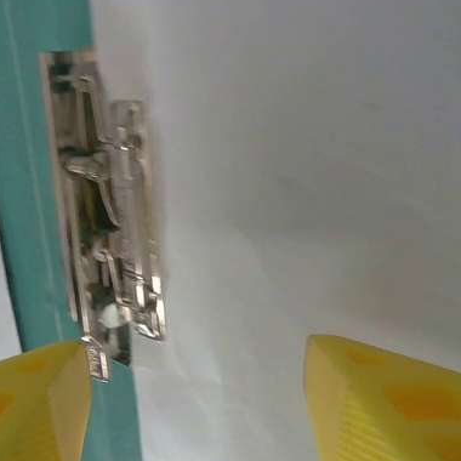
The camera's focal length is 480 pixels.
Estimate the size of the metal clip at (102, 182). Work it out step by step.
Real span ≈ 9.7 cm
Edge pixels: (87, 49), (124, 363)
Apparent span = √((124 - 87)² + (363 - 49)²) = 316 px
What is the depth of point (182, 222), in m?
0.127
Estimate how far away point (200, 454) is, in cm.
14.6
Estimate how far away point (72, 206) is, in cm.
13.7
